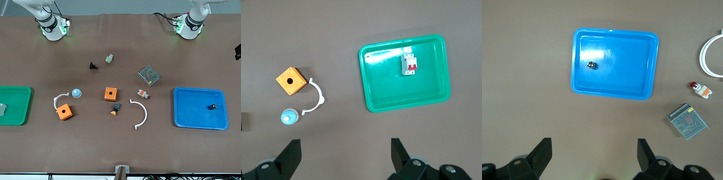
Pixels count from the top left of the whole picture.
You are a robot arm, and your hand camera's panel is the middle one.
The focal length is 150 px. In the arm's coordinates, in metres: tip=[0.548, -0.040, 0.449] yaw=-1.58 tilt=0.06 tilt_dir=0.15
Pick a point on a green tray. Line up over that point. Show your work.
Green tray: pixel (365, 85)
Going straight down, the gripper lands at: (353, 94)
Offset right in the picture ≈ 0.046 m
Offset up in the picture ≈ 0.035 m
Picture right, in the arm's axes = (cos(yaw), sin(yaw)) = (cos(-1.58), sin(-1.58)) = (-0.009, -1.000)
Picture up, in the arm's axes = (-sin(yaw), cos(yaw)) = (1.000, -0.009)
Move = offset right · picture right + offset up · picture up = 0.046 · (-0.009, -1.000) + 0.035 · (1.000, -0.009) = (0.035, -0.046) m
Goal = tip + move = (0.548, -0.040) + (0.035, -0.046) = (0.583, -0.086) m
Distance to move = √(0.035² + (-0.046)²) = 0.058 m
Lined up before the move (within 0.02 m)? 0.058 ≥ 0.02, so no
